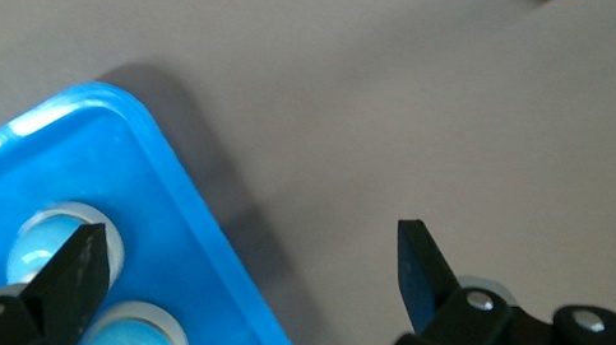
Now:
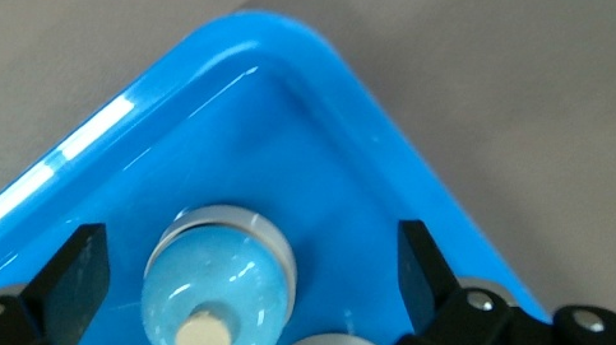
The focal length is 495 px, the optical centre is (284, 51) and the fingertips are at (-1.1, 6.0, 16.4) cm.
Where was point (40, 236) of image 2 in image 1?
out of view
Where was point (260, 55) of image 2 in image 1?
[109, 110]
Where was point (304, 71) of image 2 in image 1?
[134, 128]
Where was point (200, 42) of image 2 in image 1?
[70, 97]
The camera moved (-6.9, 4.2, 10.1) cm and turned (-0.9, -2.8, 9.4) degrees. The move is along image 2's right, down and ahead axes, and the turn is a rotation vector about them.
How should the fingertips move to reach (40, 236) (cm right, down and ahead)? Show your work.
Match in image 1: out of view, so can't triangulate
Depth: about 21.5 cm
Right of the camera = (x - centre x) * depth / focal length = (40 - 284) * 21.5 / 495 = -10.6 cm
Down from the camera = (y - centre y) * depth / focal length = (236 - 51) * 21.5 / 495 = 8.0 cm
From the fingertips = (right, down, depth) - fingertips = (-10.6, 8.0, 21.5) - (-1.1, 6.0, 16.4) = (-9.5, 2.0, 5.1) cm
Between the fingers? no
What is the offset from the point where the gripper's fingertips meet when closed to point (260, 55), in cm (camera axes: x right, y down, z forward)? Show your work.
Match in image 1: (109, 110)
Lens distortion: small
Without the rotation = (109, 110) rotated by (0.9, 2.8, -9.4) degrees = (147, 127)
Shift in x = 147 - 260 = -113 px
Pixels from centre = 147 - 284 = -137 px
Depth = (focal length * move right - pixels from centre * move ahead) / shift = (495 * (-6.9) - (-137) * 10.1) / (-113) = (-3415.5 - (-1383.7)) / (-113) = -2031.8 / (-113) = 18.0 cm
Right of the camera = (x - centre x) * depth / focal length = (260 - 284) * 18.0 / 495 = -0.9 cm
Down from the camera = (y - centre y) * depth / focal length = (55 - 51) * 18.0 / 495 = 0.1 cm
From the fingertips = (right, down, depth) - fingertips = (-0.9, 0.1, 18.0) - (-1.1, 6.0, 16.4) = (0.2, -5.9, 1.6) cm
Between the fingers? no
